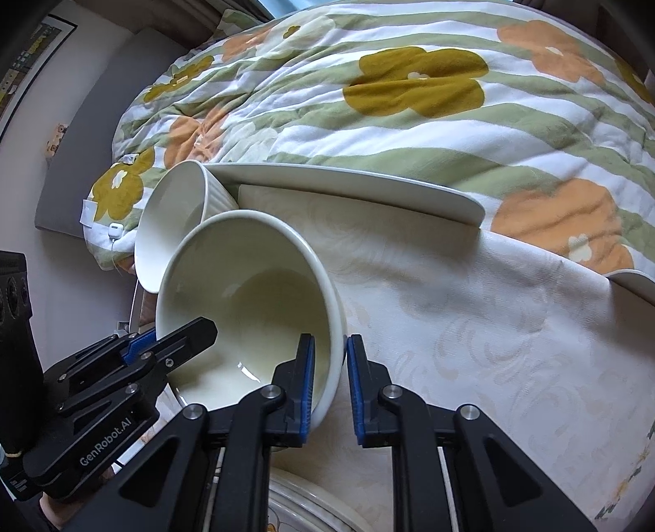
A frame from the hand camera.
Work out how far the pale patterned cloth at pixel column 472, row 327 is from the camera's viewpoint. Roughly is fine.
12 cm.
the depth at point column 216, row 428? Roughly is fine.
6 cm.
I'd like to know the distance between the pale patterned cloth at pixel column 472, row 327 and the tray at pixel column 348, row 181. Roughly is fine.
10 cm.
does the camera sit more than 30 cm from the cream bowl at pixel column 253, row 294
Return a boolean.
False
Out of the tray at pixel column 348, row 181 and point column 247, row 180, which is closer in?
The tray at pixel column 348, row 181.
